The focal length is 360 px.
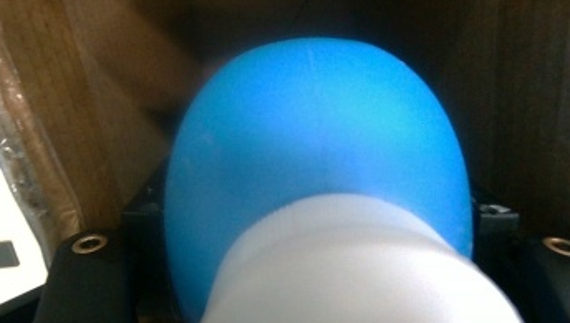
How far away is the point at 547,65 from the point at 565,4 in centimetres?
1.0

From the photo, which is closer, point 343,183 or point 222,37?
point 343,183

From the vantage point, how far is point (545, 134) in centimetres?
6.5

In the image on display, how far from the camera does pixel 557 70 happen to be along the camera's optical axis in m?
0.064

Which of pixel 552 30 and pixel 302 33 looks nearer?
pixel 552 30

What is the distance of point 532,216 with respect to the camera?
0.072 meters

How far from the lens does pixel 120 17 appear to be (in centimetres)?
9.0

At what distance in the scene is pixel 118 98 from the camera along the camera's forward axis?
8.2cm

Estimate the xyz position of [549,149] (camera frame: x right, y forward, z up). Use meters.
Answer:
(0.046, 0.065, 0.002)

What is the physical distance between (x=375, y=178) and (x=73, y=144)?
0.055m

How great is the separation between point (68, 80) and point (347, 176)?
0.054 meters

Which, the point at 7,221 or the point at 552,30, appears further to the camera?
the point at 7,221

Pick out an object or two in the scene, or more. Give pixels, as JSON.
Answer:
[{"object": "white cap", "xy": [355, 277]}]

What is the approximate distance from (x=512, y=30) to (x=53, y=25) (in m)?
0.090

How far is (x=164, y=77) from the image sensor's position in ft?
0.399

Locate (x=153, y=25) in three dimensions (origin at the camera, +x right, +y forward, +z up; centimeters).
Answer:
(-4.4, 11.7, 4.5)

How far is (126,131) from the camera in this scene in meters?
0.084

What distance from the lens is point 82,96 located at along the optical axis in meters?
0.067
